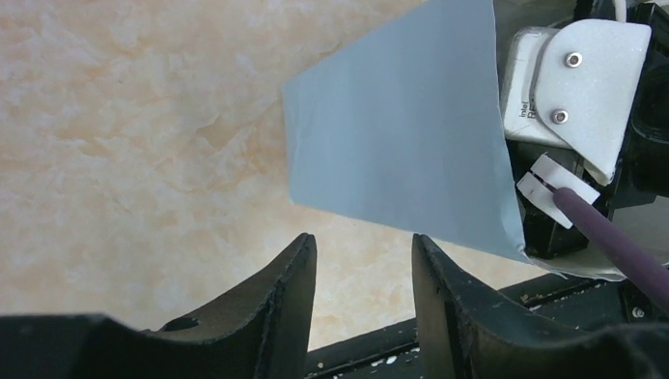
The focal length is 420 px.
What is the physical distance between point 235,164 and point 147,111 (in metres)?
0.097

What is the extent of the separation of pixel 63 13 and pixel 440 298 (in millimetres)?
460

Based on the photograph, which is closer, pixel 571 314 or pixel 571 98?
pixel 571 98

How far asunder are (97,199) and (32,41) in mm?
156

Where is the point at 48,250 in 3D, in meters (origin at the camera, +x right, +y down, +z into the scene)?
(-0.264, 0.057, 0.402)

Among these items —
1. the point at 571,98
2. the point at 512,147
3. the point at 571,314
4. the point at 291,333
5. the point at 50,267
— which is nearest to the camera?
the point at 291,333

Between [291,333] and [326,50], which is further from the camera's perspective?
[326,50]

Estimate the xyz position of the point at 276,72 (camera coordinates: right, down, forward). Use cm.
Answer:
(-6.0, -12.1, 44.0)

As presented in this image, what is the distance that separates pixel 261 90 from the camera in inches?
17.21

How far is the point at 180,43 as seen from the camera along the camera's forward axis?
16.67 inches

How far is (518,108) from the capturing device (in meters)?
0.150

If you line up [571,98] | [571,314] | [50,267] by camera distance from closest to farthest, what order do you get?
[571,98] < [50,267] < [571,314]

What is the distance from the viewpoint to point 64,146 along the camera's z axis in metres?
0.404

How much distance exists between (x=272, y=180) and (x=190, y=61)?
14.3 centimetres

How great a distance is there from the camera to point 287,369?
92mm

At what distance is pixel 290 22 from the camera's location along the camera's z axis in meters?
0.443

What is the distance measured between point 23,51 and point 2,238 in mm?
171

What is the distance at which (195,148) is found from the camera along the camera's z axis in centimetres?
42.5

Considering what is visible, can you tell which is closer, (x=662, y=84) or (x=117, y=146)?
(x=662, y=84)

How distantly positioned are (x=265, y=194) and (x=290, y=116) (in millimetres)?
84

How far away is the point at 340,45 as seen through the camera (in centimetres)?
45.2

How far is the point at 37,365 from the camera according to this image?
0.032 meters

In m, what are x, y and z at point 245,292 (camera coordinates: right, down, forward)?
(-0.020, 0.023, 0.094)
